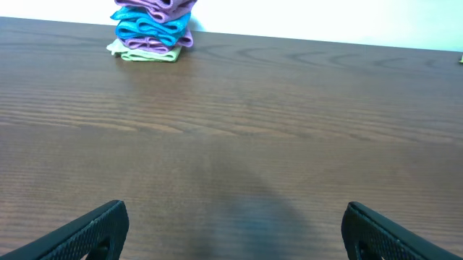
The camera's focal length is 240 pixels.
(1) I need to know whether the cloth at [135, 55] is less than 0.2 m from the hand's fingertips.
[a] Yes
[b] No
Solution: [b]
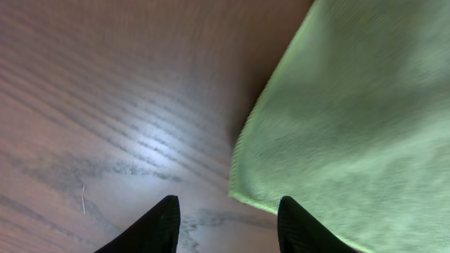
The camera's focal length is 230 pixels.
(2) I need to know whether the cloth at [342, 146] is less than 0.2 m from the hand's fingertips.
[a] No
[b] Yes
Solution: [b]
